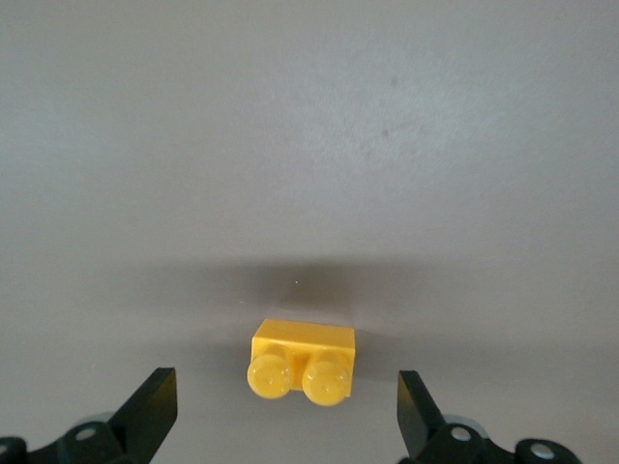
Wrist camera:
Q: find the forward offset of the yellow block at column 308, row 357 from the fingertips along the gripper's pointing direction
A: The yellow block at column 308, row 357: 0.053 meters.
